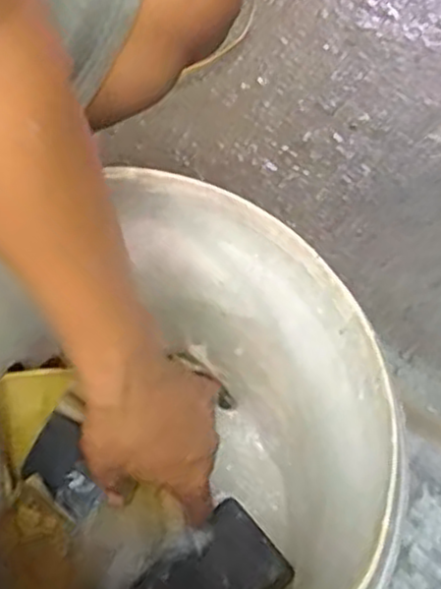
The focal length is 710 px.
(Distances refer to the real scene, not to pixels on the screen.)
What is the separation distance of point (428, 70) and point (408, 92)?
5.5 centimetres

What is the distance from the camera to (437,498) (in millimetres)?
672

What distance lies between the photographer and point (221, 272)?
1.633ft

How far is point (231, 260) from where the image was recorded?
0.482m

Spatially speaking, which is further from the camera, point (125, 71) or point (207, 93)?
point (207, 93)

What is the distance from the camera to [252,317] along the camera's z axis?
1.701 feet

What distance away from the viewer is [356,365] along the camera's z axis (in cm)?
41.7

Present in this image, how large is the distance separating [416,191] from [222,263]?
0.439 meters

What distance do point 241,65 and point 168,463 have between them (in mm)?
608

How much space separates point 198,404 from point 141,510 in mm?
106

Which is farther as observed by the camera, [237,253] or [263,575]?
[263,575]

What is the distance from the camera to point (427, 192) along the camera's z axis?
33.41 inches

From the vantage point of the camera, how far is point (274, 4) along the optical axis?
3.249 ft

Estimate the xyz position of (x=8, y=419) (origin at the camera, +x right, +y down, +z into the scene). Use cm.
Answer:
(-16.1, 9.4, 54.2)

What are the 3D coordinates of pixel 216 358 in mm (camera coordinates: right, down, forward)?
(-5, 51, 603)

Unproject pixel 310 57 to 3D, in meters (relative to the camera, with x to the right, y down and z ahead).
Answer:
(0.123, -0.320, 0.940)

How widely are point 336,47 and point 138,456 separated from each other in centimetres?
69.1

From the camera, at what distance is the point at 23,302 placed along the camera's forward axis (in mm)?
535

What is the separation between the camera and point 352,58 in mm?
943

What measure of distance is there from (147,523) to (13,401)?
132 mm

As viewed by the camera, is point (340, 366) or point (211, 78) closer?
point (340, 366)

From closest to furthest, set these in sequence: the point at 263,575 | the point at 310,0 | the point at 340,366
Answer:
1. the point at 340,366
2. the point at 263,575
3. the point at 310,0

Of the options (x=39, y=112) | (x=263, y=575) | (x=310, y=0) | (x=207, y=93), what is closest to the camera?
(x=39, y=112)
